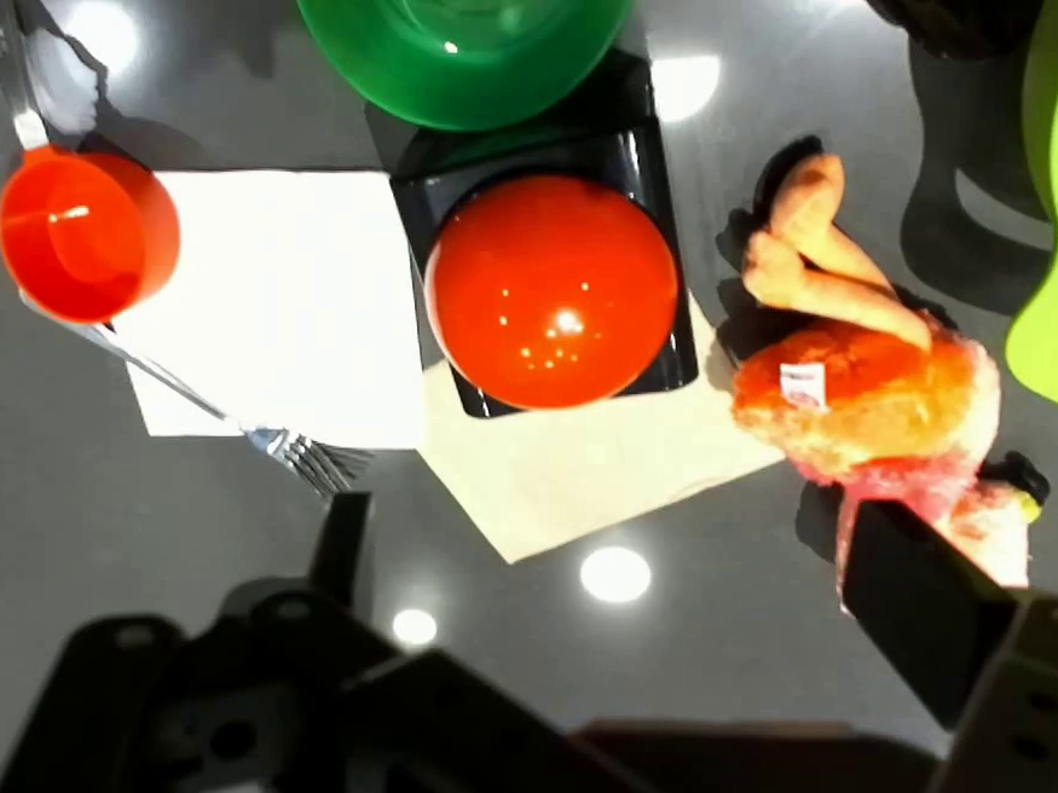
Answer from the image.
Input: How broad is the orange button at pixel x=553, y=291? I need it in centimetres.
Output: About 8.9 centimetres across.
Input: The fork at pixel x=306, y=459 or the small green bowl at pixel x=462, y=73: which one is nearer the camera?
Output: The closer one is the small green bowl.
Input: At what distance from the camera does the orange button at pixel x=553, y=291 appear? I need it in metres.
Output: It's 0.293 metres away.
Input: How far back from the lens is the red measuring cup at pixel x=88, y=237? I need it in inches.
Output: Somewhere near 16.5 inches.
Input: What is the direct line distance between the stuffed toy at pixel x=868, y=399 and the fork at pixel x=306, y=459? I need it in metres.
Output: Roughly 0.288 metres in a straight line.
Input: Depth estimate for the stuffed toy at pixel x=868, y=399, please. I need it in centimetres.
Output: Depth: 35.4 centimetres.
